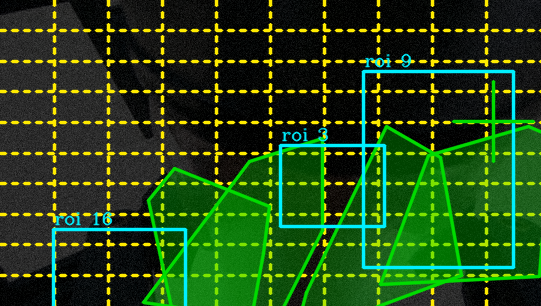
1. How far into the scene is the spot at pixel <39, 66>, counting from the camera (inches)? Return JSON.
{"estimate_in": 13.2}
